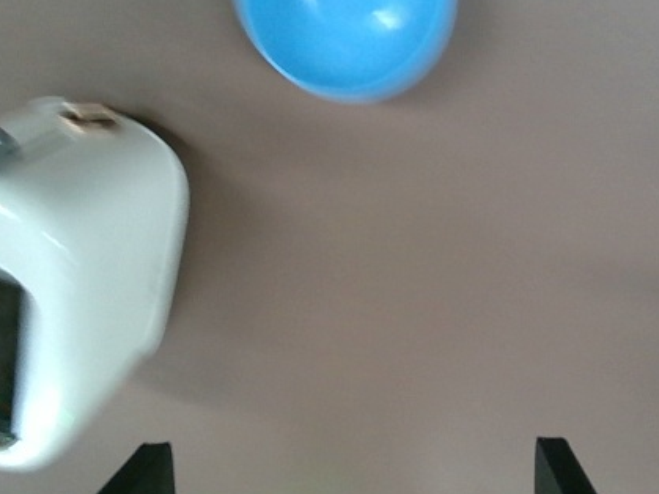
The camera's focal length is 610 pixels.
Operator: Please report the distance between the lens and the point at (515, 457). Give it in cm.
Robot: 57.6
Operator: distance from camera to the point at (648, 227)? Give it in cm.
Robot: 45.0
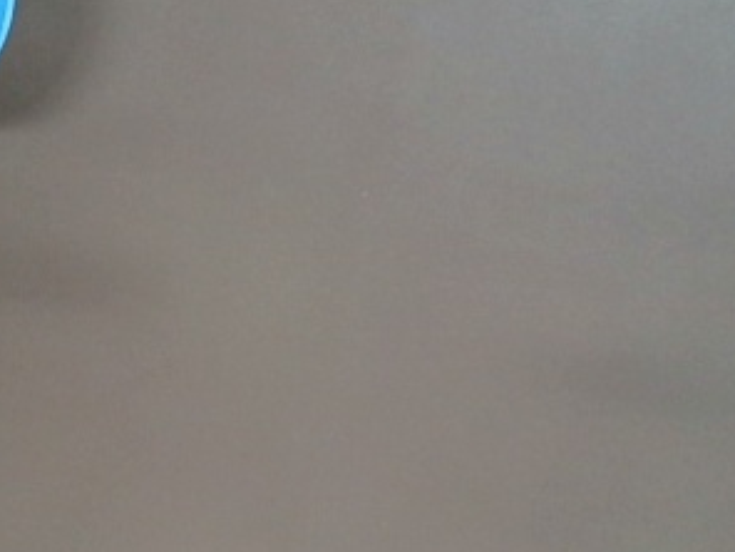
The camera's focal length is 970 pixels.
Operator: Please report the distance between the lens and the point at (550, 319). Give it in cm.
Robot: 58.5
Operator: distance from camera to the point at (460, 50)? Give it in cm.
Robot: 52.8
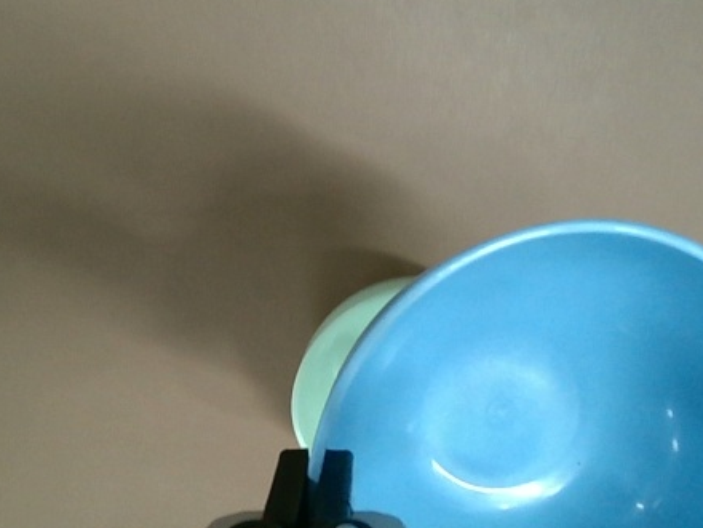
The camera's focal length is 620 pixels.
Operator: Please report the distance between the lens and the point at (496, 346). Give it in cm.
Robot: 17.7
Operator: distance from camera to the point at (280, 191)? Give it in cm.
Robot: 33.3
